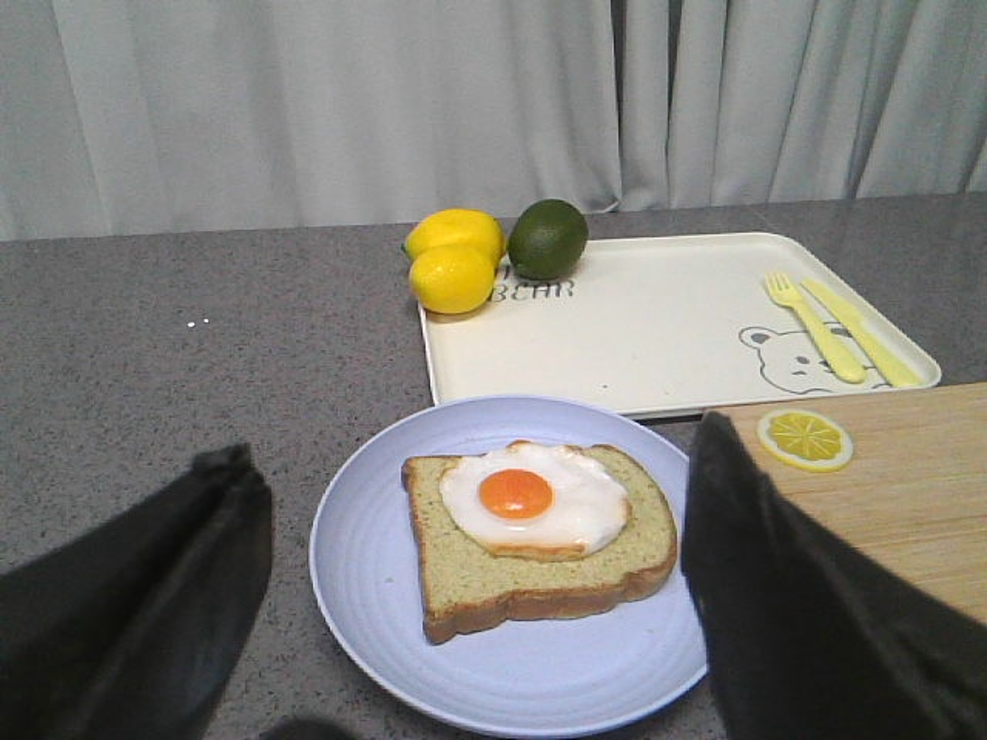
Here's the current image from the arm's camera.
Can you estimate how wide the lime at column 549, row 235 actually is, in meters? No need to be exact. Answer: roughly 0.06 meters
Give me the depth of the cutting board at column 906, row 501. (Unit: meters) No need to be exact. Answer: 0.44 meters.
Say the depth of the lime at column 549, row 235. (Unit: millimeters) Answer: Somewhere near 653 millimeters.
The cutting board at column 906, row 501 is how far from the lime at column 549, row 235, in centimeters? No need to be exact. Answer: About 34 centimeters apart.
